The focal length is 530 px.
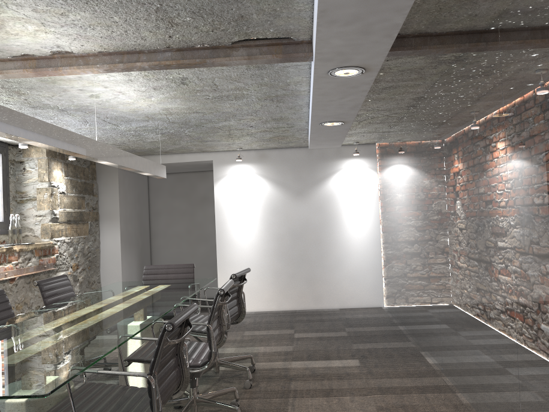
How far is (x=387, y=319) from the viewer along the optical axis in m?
6.13

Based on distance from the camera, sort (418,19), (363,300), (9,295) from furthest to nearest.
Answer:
(363,300) > (9,295) > (418,19)

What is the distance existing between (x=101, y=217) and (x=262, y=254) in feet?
7.30

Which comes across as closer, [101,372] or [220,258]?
[101,372]

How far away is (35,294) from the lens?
543 cm

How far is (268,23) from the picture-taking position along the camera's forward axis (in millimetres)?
2538

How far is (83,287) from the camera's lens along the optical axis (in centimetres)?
653

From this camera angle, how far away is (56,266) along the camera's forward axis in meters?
5.88

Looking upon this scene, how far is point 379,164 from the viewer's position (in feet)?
22.2

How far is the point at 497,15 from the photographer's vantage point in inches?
100

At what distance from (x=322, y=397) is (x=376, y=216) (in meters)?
3.73

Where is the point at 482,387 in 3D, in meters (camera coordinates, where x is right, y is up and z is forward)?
(1.20, -1.05, 3.07)

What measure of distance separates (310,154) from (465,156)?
3.94m

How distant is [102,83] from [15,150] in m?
2.93

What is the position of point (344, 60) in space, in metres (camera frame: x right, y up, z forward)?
(0.36, 0.75, 2.72)

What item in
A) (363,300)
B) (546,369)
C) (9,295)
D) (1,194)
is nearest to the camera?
(546,369)

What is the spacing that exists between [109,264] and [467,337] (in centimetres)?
514

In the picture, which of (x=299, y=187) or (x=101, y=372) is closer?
(x=101, y=372)

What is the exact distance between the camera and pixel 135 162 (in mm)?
3972

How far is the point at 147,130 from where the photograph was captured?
17.4 ft

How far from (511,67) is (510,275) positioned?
3.23 feet

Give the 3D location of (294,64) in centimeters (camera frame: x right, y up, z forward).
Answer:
(12, 86, 323)

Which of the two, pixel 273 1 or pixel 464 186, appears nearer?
pixel 273 1
